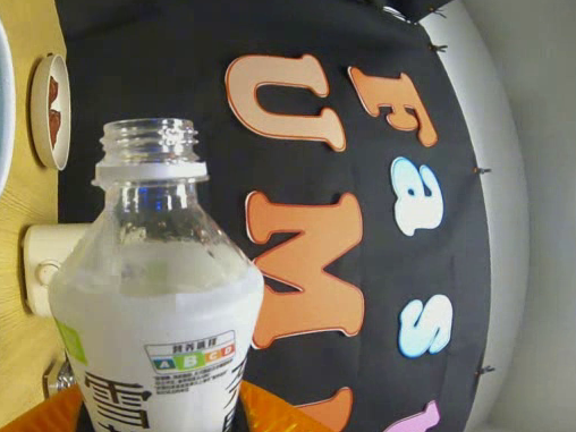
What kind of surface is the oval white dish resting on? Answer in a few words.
A light wooden tabletop
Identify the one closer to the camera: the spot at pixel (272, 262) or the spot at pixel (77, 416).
spot at pixel (77, 416)
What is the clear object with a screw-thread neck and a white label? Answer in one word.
Bottle
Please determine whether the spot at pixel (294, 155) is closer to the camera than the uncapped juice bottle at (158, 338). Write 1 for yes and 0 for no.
0
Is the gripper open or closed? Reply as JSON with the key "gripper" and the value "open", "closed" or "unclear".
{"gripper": "unclear"}
